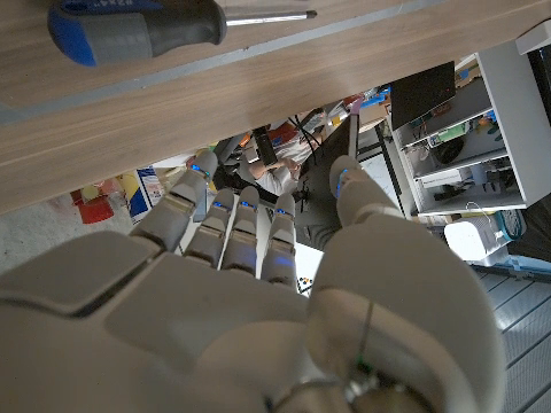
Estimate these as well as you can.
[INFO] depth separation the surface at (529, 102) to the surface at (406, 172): 0.77 metres
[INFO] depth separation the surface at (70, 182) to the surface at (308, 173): 0.58 metres
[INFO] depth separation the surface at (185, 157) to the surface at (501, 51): 0.56 metres
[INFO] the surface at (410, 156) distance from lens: 2.36 metres
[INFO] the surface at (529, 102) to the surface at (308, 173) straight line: 1.73 metres
